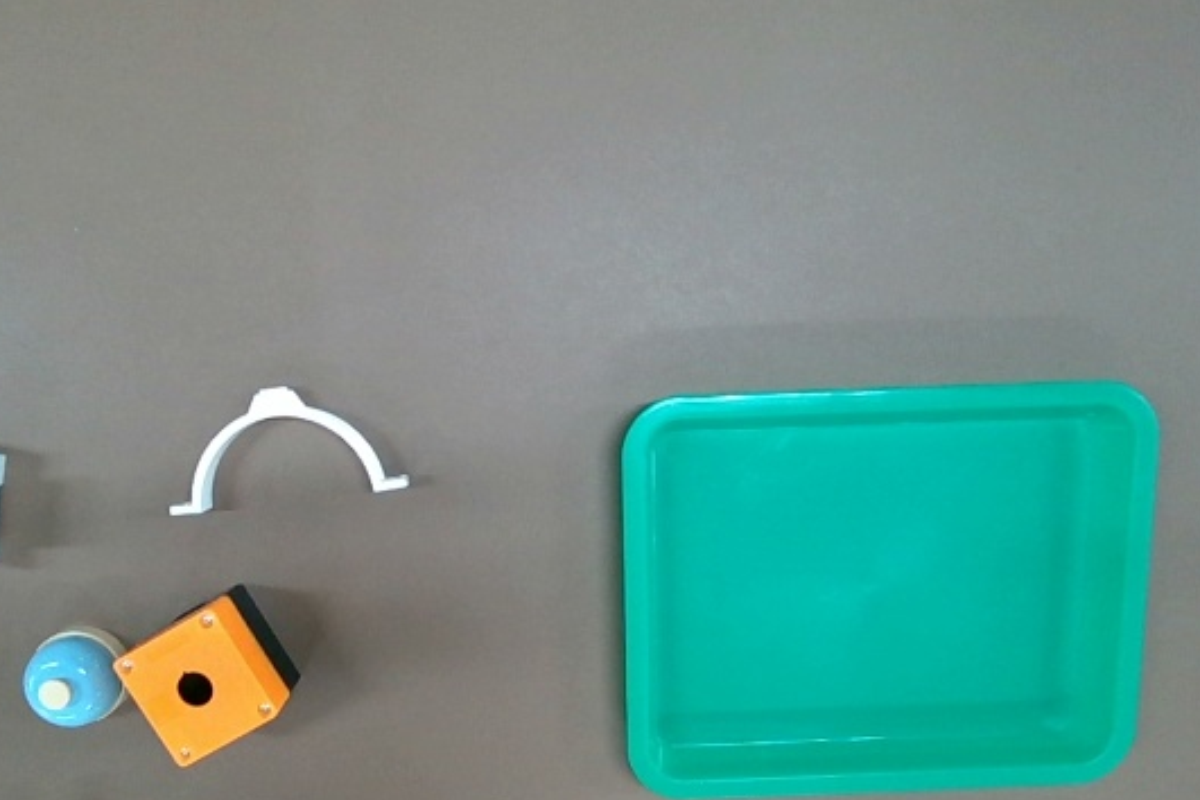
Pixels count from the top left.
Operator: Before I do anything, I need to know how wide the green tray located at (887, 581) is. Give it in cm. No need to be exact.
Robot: About 33 cm, judging by the image.
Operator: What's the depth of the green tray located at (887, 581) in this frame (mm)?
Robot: It's 575 mm away.
